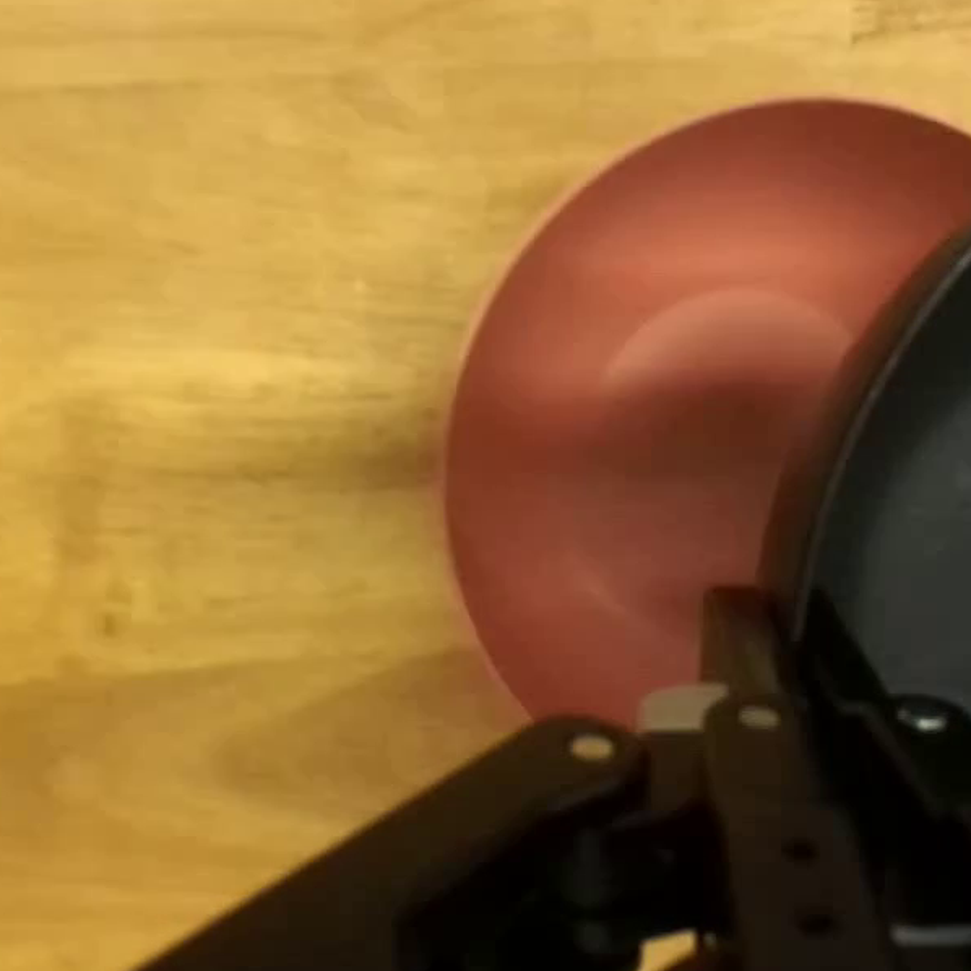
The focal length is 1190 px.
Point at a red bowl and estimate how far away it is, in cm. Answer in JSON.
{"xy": [695, 288], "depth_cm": 32.2}
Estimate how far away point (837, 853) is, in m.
0.097
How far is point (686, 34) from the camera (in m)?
0.315
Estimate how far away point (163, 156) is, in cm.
30.9
